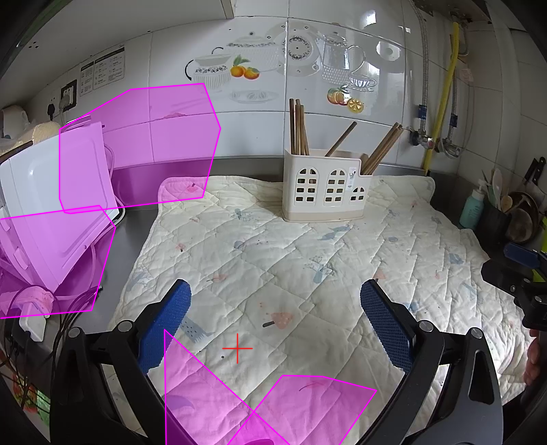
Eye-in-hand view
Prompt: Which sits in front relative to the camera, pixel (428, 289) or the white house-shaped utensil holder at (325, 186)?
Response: Pixel (428, 289)

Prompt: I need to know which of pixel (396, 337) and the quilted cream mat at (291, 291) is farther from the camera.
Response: The quilted cream mat at (291, 291)

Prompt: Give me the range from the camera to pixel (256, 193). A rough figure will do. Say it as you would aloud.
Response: Four hundred eighty-eight millimetres

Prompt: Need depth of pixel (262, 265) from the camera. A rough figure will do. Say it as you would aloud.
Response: Three hundred twenty-one millimetres

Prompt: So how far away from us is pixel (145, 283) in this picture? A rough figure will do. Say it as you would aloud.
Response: Two hundred sixty-six millimetres

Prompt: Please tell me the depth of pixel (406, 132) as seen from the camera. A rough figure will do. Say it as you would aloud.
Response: Four hundred seventy-seven millimetres

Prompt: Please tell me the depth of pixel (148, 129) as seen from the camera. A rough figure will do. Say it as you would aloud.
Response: Four hundred thirteen millimetres

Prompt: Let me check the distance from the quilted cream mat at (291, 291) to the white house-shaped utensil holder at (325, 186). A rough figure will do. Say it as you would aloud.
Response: Two hundred twenty-four millimetres

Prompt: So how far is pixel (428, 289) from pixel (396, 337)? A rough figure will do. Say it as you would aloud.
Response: Two hundred ninety millimetres

